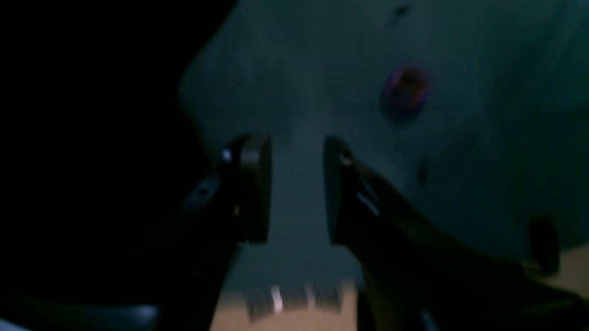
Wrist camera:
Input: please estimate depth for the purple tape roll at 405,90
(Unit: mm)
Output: Roughly 298 mm.
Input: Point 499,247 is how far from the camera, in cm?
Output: Roughly 28.7 cm.
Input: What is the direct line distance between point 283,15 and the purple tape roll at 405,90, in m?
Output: Roughly 0.172 m.
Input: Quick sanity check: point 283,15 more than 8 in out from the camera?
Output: Yes.
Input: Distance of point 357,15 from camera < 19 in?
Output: Yes.
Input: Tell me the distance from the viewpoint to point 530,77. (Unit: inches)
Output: Roughly 13.1 in.
